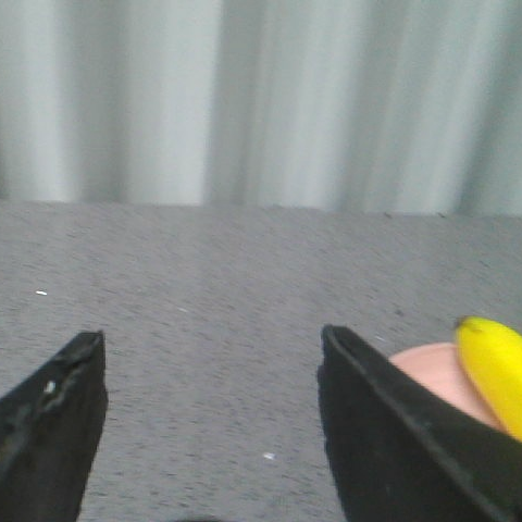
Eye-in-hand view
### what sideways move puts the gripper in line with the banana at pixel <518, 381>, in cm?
Right: 17.9 centimeters

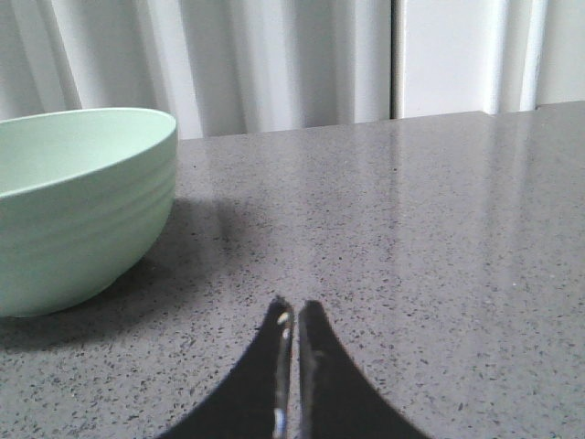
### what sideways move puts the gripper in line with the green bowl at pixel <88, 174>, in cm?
Left: 9.8 centimeters

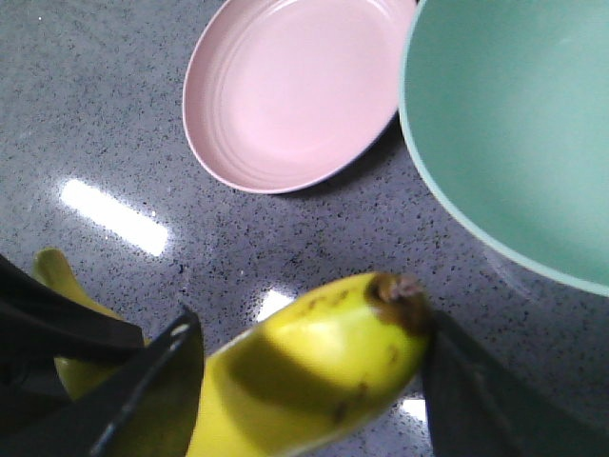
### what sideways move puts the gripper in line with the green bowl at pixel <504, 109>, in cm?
Right: 10.8 centimeters

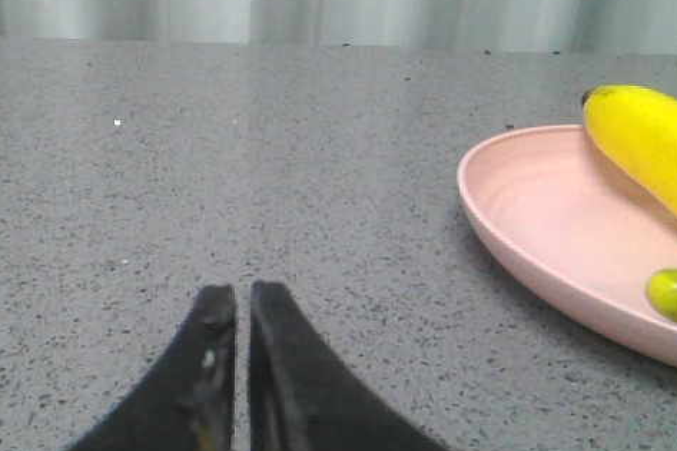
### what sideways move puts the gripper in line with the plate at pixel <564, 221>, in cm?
Right: 16.0 centimeters

